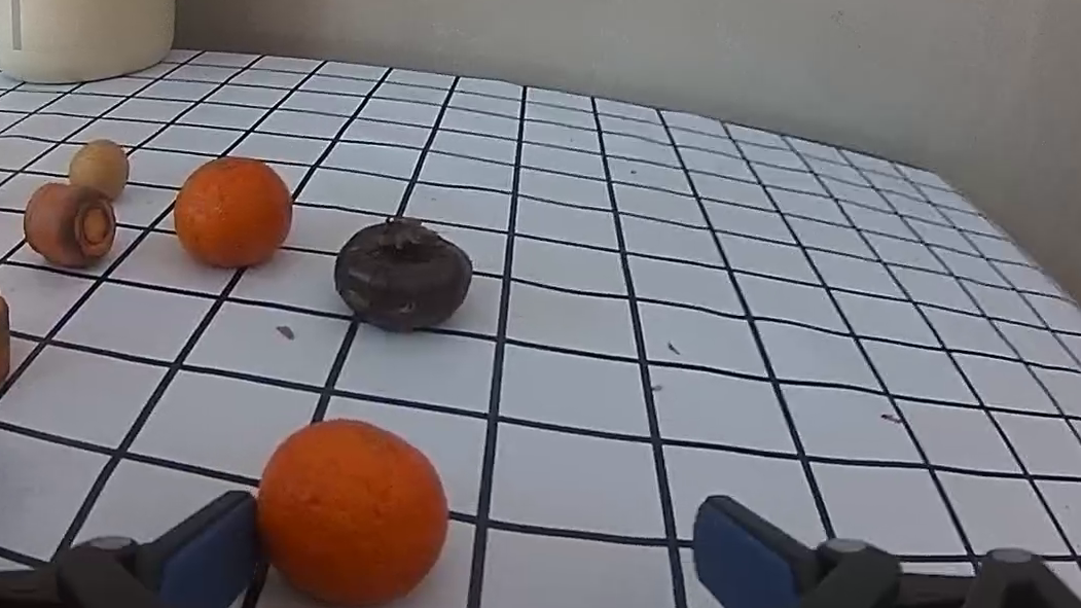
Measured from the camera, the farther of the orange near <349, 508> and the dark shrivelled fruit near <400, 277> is the dark shrivelled fruit.
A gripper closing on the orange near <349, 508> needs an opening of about 35 millimetres.
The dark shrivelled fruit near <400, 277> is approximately 42 millimetres in width.
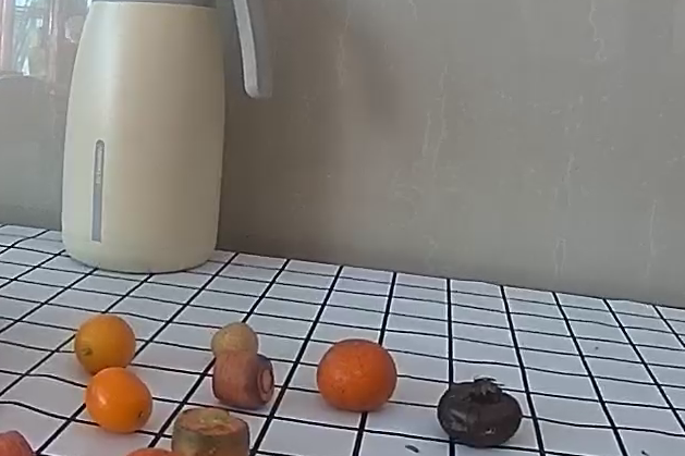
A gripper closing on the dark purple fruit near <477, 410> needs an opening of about 41 millimetres.
